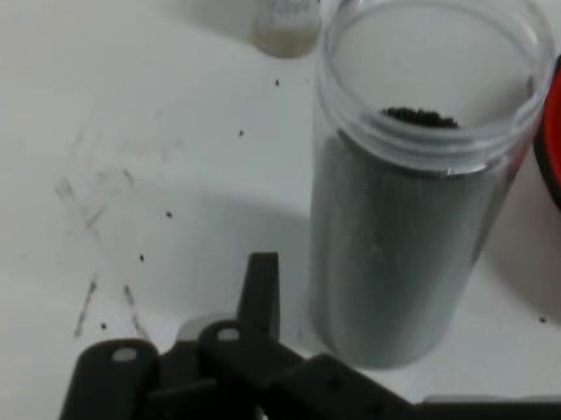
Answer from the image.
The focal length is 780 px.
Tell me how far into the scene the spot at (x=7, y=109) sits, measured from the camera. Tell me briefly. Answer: 40.7 centimetres.
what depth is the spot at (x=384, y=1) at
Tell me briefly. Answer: The spot at (x=384, y=1) sits about 22.4 centimetres away.
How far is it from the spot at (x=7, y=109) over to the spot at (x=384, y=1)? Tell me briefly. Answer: I get 24.8 centimetres.
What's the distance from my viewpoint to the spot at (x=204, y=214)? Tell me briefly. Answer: I'd say 37.6 centimetres.
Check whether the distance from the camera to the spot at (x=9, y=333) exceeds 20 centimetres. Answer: yes
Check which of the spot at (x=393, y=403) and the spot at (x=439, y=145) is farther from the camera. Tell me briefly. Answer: The farther one is the spot at (x=439, y=145).
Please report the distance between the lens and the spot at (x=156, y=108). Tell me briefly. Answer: That's 40.7 centimetres.
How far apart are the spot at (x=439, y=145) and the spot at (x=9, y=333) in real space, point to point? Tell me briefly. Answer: Roughly 23.1 centimetres in a straight line.
